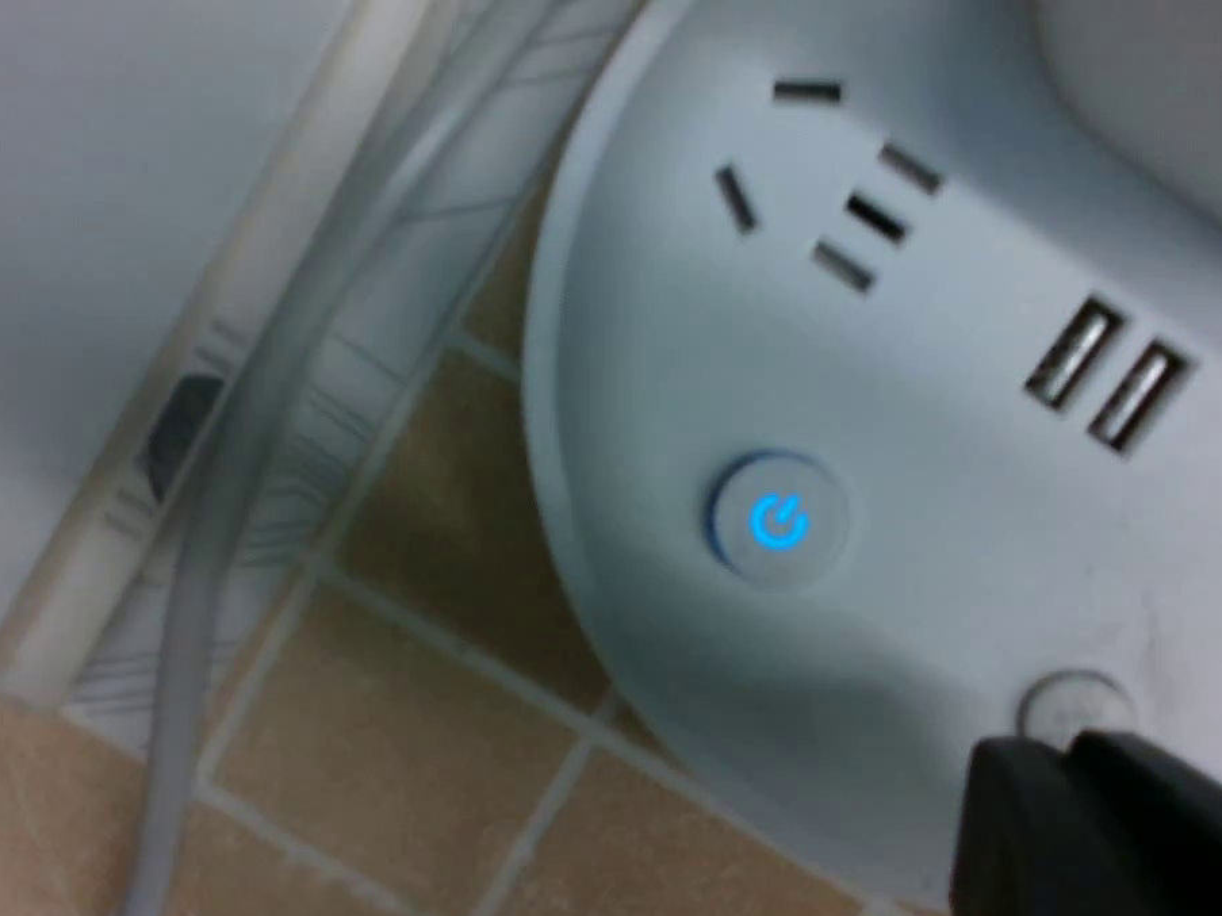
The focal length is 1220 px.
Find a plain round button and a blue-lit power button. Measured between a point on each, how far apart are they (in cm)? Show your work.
Plain round button: at (1073, 704), depth ≈ 14.2 cm
Blue-lit power button: at (777, 521), depth ≈ 14.2 cm
Difference across the image ≈ 4.0 cm
Depth difference = 14.2 - 14.2 = 0.0 cm
Total distance = √(difference across the image² + depth difference²) = √(4.0² + 0.0²) = 4.0 cm
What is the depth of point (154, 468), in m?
0.16
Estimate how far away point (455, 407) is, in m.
0.17
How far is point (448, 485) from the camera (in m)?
0.18
